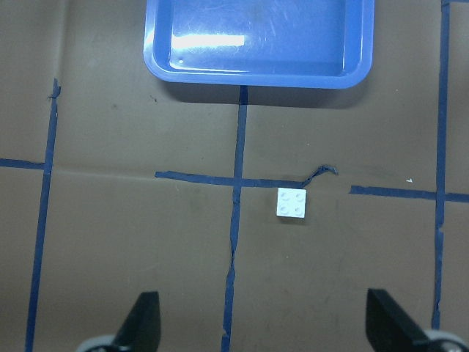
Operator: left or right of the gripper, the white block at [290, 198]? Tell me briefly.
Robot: Pretty sure it's right.
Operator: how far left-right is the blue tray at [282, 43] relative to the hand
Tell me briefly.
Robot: I'd say 0.045 m right.
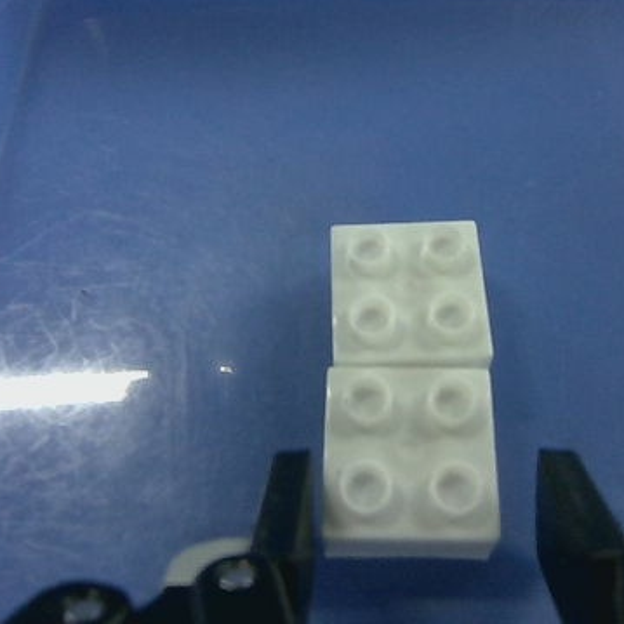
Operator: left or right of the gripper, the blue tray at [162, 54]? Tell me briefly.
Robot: Pretty sure it's left.
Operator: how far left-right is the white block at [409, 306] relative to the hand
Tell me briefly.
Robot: I'd say 0.003 m left.
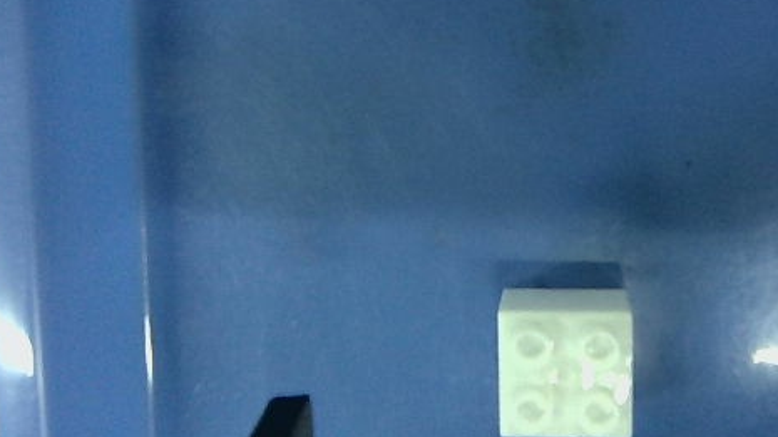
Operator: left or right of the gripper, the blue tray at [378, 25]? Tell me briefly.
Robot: Pretty sure it's left.
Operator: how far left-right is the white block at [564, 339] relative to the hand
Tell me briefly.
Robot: I'd say 0.006 m right.
